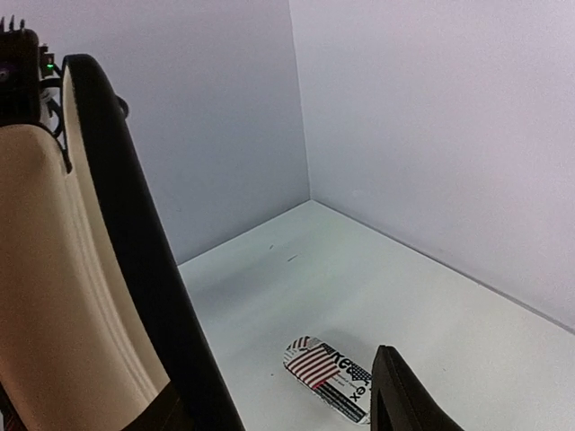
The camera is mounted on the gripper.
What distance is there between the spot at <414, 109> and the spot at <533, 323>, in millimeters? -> Roughly 425 mm.
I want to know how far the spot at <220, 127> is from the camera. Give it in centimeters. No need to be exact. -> Maybe 62 cm.
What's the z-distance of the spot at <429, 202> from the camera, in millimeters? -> I'd estimate 540 mm.
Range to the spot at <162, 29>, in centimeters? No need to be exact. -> 46 cm or so.
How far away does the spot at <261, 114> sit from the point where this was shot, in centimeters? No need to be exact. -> 67 cm, roughly.
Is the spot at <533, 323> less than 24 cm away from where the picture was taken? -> no
